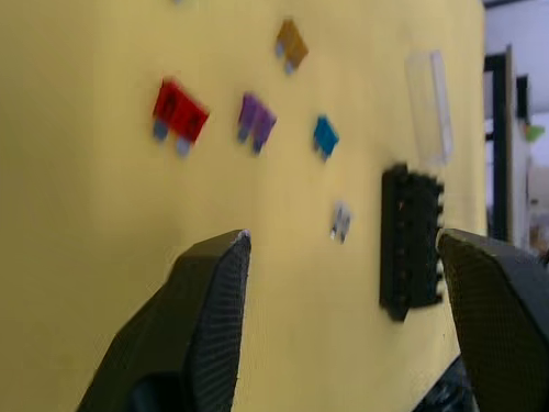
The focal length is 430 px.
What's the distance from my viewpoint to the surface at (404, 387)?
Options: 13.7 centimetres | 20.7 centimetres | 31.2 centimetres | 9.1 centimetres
31.2 centimetres
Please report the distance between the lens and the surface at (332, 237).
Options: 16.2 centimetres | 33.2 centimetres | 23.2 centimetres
23.2 centimetres
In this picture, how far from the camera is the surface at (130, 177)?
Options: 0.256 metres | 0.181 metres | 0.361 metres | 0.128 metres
0.128 metres
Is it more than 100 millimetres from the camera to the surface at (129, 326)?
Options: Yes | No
No
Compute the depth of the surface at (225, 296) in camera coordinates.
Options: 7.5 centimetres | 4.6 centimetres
7.5 centimetres
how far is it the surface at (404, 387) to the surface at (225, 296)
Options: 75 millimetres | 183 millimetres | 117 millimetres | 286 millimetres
286 millimetres
